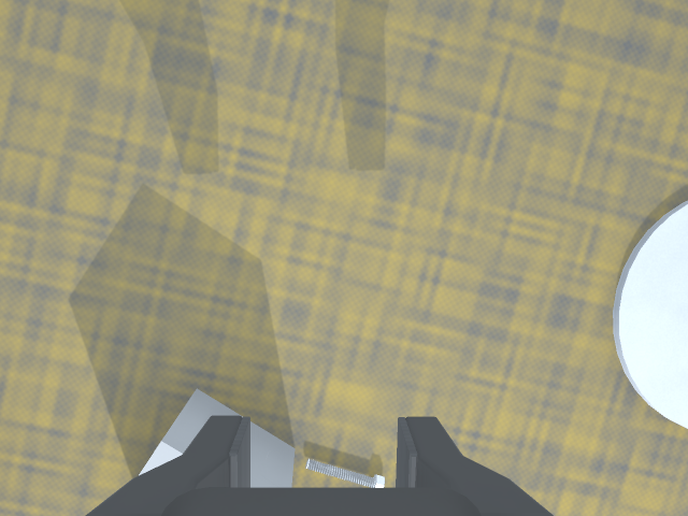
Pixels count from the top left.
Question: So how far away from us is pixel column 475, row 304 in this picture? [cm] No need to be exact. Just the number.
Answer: 20

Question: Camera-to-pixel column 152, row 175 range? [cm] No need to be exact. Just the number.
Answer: 19

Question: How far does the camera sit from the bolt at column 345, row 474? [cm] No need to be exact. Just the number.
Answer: 20

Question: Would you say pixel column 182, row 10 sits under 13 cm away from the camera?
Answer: Nope

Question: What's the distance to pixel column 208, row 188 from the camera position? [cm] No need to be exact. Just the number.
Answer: 19

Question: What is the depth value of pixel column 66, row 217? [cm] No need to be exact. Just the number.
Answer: 18

